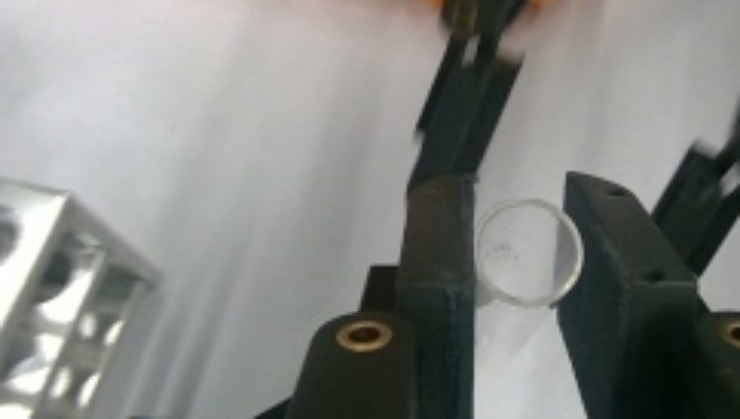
real distance pixel (665, 41) to pixel (726, 298) (inches): 4.7
real distance pixel (463, 77) to pixel (499, 185) (inches): 5.3
real distance pixel (139, 41) to pixel (545, 160) (inches): 7.1
